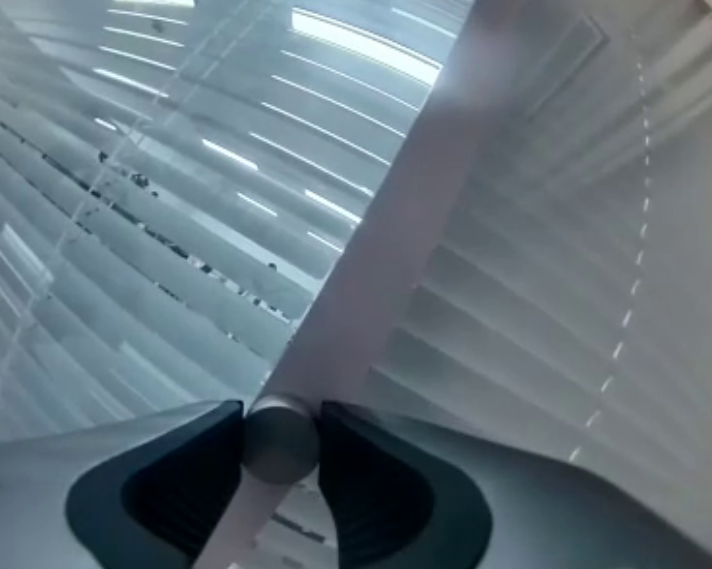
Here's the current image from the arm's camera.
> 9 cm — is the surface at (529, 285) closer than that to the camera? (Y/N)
N.
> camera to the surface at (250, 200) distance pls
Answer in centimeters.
Roughly 15.6 cm.
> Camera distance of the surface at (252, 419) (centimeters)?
Roughly 10.3 cm.
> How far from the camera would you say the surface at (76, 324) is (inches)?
Roughly 5.1 in.
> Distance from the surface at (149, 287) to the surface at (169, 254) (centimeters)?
Roughly 2.3 cm.
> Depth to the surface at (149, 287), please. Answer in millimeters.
Roughly 142 mm.
